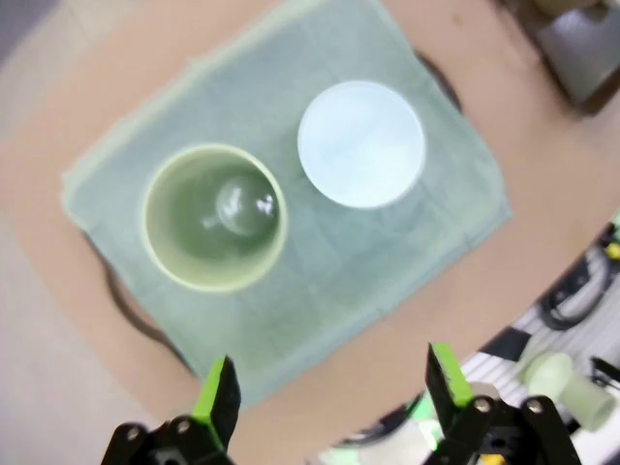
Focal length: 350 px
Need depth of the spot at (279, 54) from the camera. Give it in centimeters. 32.4 cm
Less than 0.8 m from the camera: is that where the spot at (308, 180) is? yes
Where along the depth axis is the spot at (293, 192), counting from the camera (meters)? 0.353 m
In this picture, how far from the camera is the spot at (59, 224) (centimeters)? 33.7 cm
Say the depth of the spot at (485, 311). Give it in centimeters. 40.6 cm
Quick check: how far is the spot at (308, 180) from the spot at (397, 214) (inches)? 4.0 in
